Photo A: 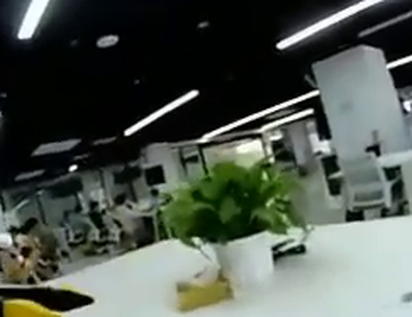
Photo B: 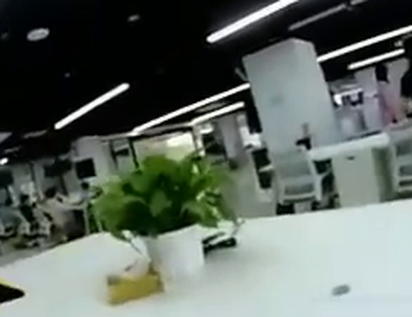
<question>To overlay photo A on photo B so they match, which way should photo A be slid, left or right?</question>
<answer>Left</answer>
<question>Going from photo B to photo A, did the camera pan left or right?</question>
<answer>Left</answer>
